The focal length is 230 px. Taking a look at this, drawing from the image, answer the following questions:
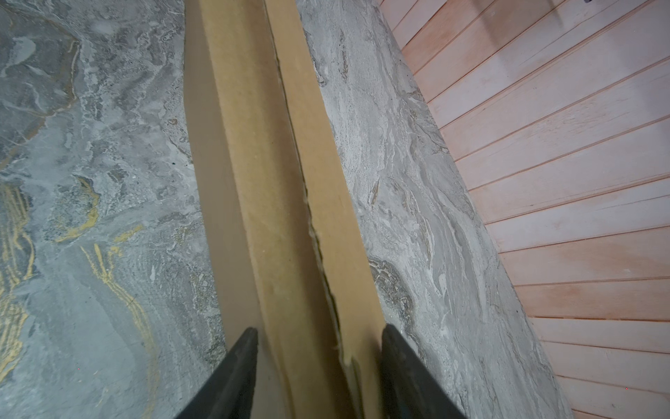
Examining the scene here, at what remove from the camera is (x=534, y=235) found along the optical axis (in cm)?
46.3

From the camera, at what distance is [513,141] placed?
17.81 inches

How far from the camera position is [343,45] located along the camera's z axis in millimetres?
445

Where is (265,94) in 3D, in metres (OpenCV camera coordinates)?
(-0.023, -0.045, 0.104)

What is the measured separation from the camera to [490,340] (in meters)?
0.41

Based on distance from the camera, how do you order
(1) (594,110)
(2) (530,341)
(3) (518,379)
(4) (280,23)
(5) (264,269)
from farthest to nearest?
(2) (530,341)
(3) (518,379)
(1) (594,110)
(4) (280,23)
(5) (264,269)

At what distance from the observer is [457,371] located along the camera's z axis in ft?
1.16

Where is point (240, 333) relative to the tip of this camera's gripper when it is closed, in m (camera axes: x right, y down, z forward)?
(-0.041, 0.015, 0.033)

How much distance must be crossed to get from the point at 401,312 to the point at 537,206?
0.35 metres

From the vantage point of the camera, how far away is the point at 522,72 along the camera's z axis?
420 millimetres

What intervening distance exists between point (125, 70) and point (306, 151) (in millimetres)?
258

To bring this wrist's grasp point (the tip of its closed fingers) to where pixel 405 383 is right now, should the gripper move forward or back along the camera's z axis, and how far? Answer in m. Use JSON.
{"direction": "back", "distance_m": 0.026}

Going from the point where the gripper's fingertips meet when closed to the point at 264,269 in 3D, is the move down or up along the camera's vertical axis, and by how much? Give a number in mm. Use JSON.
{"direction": "up", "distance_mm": 28}

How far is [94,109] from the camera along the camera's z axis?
0.22 meters

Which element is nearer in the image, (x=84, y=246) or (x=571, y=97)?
(x=84, y=246)

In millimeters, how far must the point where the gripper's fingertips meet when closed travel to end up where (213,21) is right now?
136

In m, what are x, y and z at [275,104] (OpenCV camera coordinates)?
(-0.019, -0.042, 0.104)

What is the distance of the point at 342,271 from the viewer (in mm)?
95

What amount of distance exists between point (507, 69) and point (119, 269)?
2.081ft

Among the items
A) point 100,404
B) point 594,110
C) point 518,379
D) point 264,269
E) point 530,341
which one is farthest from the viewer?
point 530,341

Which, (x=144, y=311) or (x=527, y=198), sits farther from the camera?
(x=527, y=198)

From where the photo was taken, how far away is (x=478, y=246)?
481 millimetres

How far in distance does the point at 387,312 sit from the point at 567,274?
0.40m

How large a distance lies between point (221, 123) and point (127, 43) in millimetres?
257

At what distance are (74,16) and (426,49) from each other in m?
0.58

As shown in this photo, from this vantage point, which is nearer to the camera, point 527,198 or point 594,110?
point 594,110

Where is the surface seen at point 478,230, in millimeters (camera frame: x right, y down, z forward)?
(341, 52, 499)
